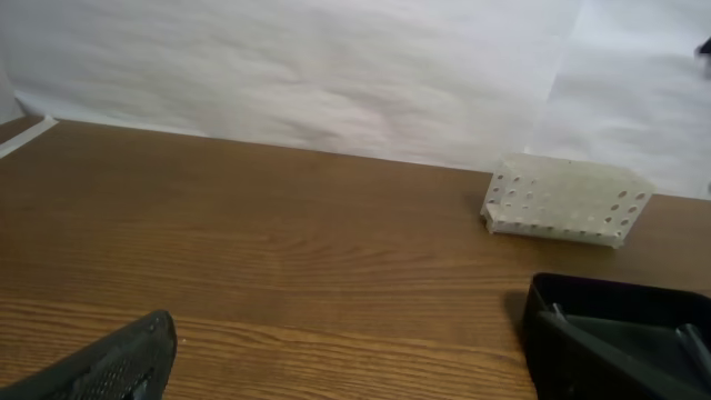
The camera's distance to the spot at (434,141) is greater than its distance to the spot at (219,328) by 32 cm.
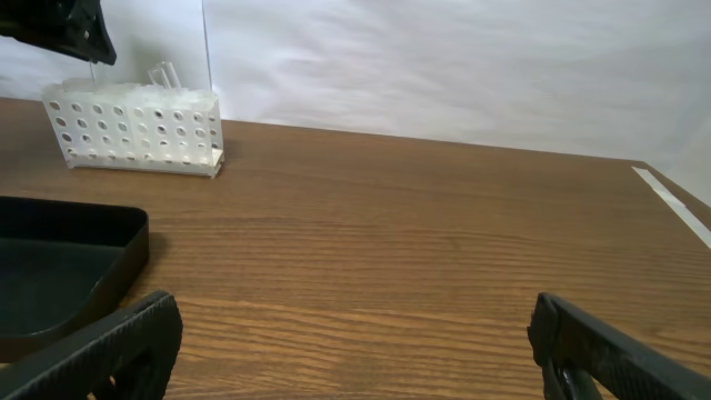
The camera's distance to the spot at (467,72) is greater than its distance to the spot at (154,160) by 12 cm.
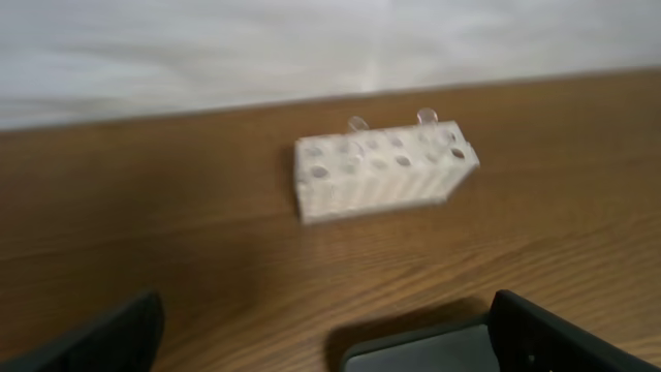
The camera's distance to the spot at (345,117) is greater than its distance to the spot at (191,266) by 12 cm.
